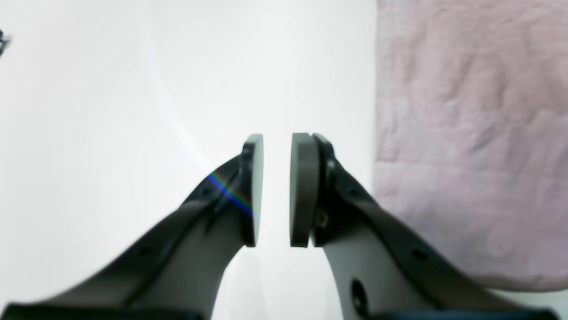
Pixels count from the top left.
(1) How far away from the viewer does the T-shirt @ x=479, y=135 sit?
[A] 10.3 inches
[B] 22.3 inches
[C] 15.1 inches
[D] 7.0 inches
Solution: [A] 10.3 inches
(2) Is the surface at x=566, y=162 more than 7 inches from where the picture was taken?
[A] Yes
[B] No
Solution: [A] Yes
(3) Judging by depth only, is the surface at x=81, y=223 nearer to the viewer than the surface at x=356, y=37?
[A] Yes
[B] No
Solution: [A] Yes
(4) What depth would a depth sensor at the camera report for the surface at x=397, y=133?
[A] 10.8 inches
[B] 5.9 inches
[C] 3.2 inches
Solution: [A] 10.8 inches
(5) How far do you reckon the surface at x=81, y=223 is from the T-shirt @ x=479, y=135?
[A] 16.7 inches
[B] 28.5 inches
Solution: [A] 16.7 inches
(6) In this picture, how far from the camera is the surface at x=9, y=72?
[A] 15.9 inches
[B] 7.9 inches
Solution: [A] 15.9 inches
